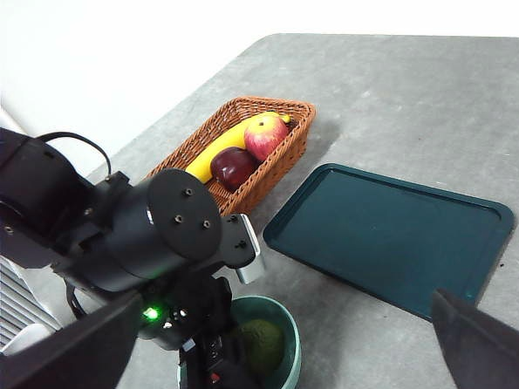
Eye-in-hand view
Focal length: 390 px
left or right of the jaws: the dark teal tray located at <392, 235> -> From what I can see, right.
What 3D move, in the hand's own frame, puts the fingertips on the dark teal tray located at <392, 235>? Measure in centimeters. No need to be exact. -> The fingertips will meet the dark teal tray located at <392, 235> after a gripper-frame move of 13 cm to the right, 13 cm down and 32 cm forward.
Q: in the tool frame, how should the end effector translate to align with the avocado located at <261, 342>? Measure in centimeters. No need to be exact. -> Roughly 2 cm to the left and 18 cm down.
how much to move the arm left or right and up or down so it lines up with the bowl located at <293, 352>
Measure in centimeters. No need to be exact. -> That's 1 cm to the right and 19 cm down.
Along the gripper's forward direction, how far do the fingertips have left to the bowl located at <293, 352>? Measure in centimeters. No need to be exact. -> Approx. 20 cm.
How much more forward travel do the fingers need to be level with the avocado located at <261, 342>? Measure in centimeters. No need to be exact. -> That'd be 19 cm.
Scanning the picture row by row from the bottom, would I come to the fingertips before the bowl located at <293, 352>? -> No.
